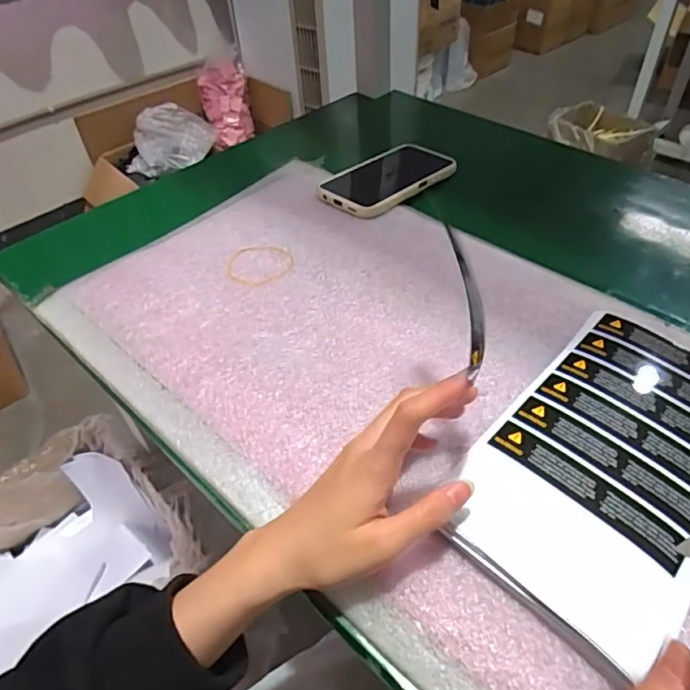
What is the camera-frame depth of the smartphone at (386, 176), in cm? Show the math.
Opposite edges: (335, 207), (442, 154)
Physical size parallel to the image plane ≈ 13.8 cm
Apparent size = √((442 − 335)² + (207 − 154)²) = 119 px
Focal length ≈ 530 px
Distance from the camera = focal length × physical size / apparent size = 530 × 13.8 / 119 = 61.5 cm
